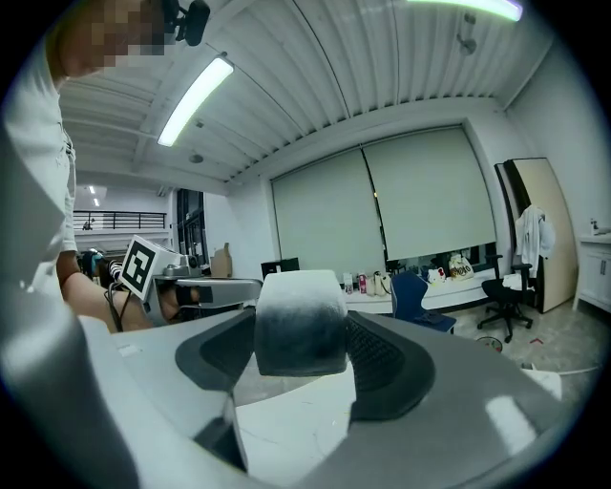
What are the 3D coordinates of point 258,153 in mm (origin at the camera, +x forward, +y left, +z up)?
(2334, 796, 1590)

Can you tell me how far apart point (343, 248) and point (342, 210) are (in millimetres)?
611

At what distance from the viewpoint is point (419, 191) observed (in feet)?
5.467

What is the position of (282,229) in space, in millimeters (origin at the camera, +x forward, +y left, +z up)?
(2758, 387, 215)

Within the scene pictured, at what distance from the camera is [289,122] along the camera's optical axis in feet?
5.764

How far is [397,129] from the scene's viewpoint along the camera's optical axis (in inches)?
62.82

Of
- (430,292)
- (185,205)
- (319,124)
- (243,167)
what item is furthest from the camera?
(185,205)

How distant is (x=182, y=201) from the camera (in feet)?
18.054

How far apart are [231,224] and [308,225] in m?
1.914

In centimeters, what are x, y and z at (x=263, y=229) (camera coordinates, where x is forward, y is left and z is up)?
(275.8, 76.3, 21.8)

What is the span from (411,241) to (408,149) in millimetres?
1386

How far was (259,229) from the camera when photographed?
2.799 metres

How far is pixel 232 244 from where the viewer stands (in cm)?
320.8

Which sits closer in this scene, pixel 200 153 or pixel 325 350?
pixel 325 350

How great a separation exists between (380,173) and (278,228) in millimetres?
2031

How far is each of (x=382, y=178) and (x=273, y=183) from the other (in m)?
2.012

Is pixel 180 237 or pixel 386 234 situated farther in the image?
pixel 180 237

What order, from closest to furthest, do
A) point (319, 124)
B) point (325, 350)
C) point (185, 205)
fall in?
point (325, 350) < point (319, 124) < point (185, 205)

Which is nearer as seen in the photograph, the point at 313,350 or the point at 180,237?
the point at 313,350

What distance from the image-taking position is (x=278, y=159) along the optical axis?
2.383 metres

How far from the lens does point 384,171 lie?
1888 mm

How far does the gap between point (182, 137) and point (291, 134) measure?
5.392 feet

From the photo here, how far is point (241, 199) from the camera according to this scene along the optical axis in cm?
300.0
